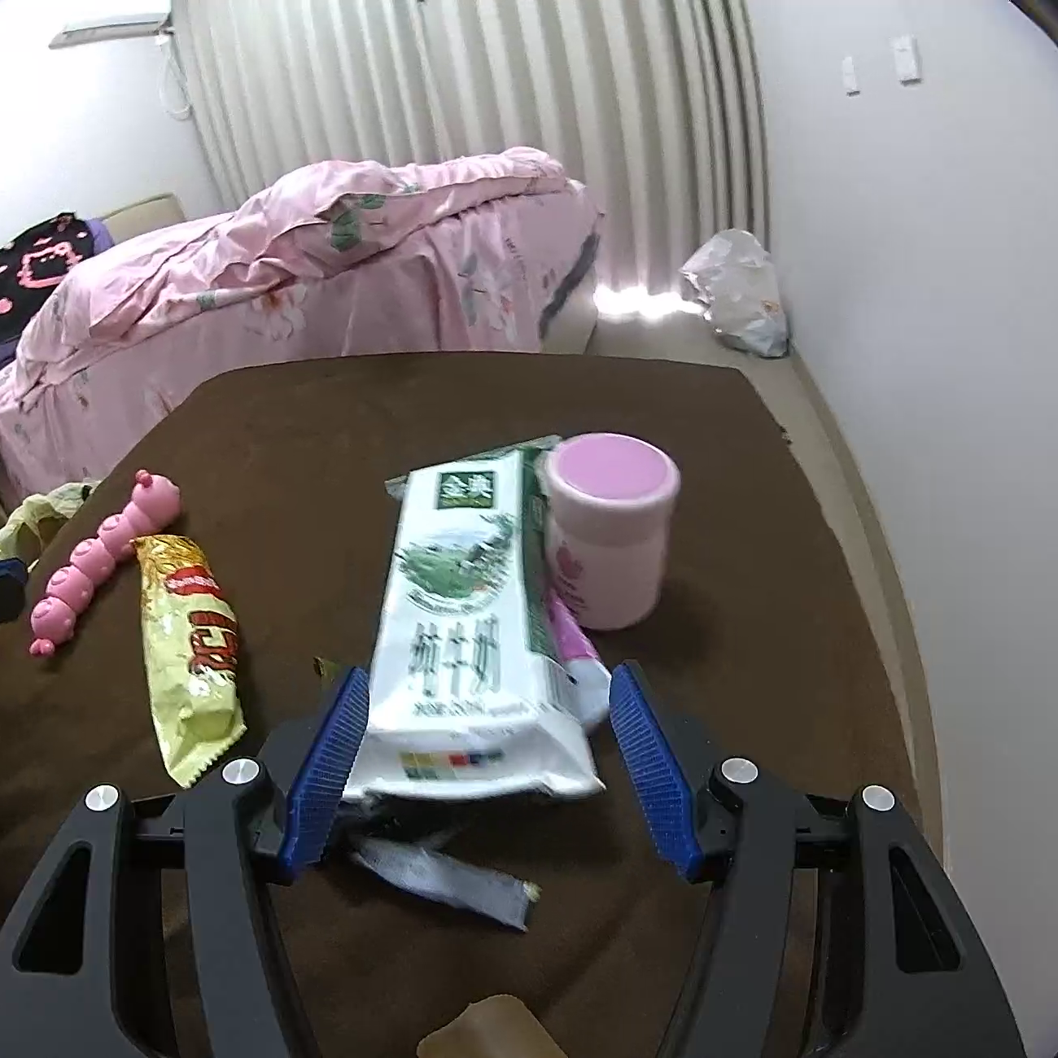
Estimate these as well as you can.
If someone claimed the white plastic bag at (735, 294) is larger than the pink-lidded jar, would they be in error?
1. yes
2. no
2.
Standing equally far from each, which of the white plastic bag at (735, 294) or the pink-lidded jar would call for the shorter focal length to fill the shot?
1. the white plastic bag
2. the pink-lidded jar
1.
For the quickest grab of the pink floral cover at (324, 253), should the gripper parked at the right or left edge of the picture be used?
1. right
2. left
2.
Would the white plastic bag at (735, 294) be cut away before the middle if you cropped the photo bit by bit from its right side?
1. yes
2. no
1.
